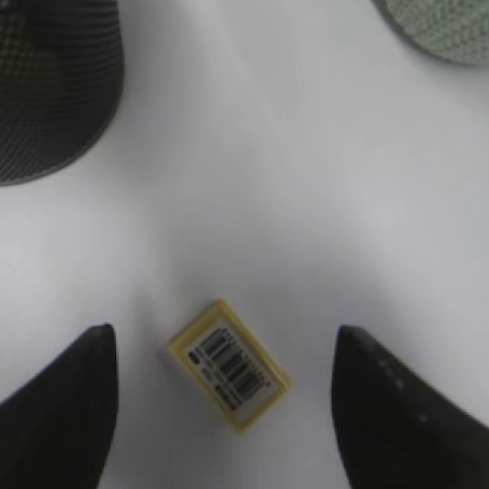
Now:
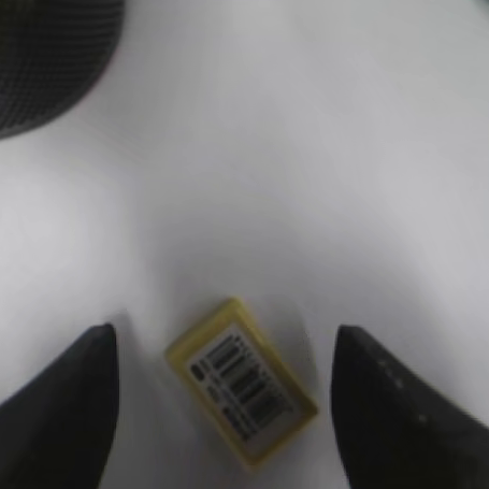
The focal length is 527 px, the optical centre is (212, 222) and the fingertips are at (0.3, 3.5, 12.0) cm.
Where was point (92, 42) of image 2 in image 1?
[101, 101]
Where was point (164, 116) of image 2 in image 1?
[162, 153]
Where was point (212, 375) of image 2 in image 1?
[205, 360]
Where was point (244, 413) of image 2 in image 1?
[232, 388]
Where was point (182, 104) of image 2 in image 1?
[175, 144]
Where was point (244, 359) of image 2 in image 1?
[230, 346]
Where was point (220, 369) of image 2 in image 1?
[211, 355]
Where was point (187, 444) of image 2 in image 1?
[186, 415]
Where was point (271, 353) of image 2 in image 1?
[252, 340]
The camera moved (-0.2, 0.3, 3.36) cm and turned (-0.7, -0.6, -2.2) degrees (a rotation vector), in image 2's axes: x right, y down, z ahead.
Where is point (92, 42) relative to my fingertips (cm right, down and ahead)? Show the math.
Same point in image 1: (101, 101)
Lens distortion: small
Corrected for the turn = (101, 101) rotated by (0.7, 0.6, 2.2) degrees = (111, 90)
Disparity in y = 90 - 42 = 48 px
Pixels from centre = 90 - 222 = -132 px
Depth = (focal length × move down - pixels from centre × move ahead) / disparity = (527 × 0.3 - (-132) × 3.36) / 48 = (158.1 - (-443.52)) / 48 = 601.62 / 48 = 12.5 cm
Right of the camera = (x - centre x) × depth / focal length = (92 - 212) × 12.5 / 527 = -2.8 cm
Down from the camera = (y - centre y) × depth / focal length = (42 - 222) × 12.5 / 527 = -4.3 cm
Offset = (right, down, depth) - fingertips = (-2.8, -4.3, 12.5) - (0.3, 3.5, 12.0) = (-3.1, -7.8, 0.5) cm
Between the fingers? no
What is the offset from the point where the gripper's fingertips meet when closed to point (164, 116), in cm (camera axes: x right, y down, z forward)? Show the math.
Same point in image 1: (162, 153)
Lens distortion: small
Corrected for the turn = (162, 153) rotated by (0.7, 0.6, 2.2) degrees = (170, 145)
Disparity in y = 145 - 116 = 29 px
Pixels from centre = 145 - 222 = -77 px
Depth = (focal length × move down - pixels from centre × move ahead) / disparity = (527 × 0.3 - (-77) × 3.36) / 29 = (158.1 - (-258.72)) / 29 = 416.82 / 29 = 14.4 cm
Right of the camera = (x - centre x) × depth / focal length = (164 - 212) × 14.4 / 527 = -1.3 cm
Down from the camera = (y - centre y) × depth / focal length = (116 - 222) × 14.4 / 527 = -2.9 cm
Offset = (right, down, depth) - fingertips = (-1.3, -2.9, 14.4) - (0.3, 3.5, 12.0) = (-1.6, -6.4, 2.4) cm
Between the fingers? no
